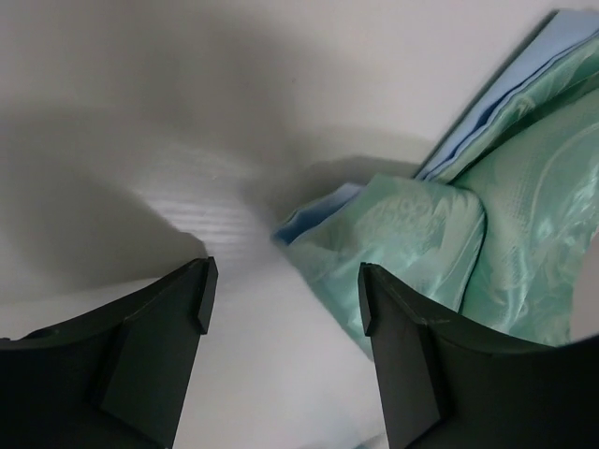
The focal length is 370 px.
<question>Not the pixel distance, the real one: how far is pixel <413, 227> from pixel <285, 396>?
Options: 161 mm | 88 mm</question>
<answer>161 mm</answer>
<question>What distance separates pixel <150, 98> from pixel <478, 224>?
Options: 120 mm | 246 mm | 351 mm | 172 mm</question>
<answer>172 mm</answer>
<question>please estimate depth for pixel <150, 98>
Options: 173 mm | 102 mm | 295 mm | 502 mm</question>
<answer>102 mm</answer>
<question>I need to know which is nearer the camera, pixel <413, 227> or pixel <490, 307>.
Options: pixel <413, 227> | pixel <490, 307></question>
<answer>pixel <413, 227></answer>
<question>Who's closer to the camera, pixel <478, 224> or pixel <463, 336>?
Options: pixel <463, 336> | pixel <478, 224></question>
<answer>pixel <463, 336></answer>
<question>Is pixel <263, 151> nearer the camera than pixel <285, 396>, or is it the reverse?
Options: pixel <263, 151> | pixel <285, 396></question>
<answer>pixel <263, 151></answer>
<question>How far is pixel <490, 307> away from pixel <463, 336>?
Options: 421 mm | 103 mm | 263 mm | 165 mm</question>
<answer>165 mm</answer>
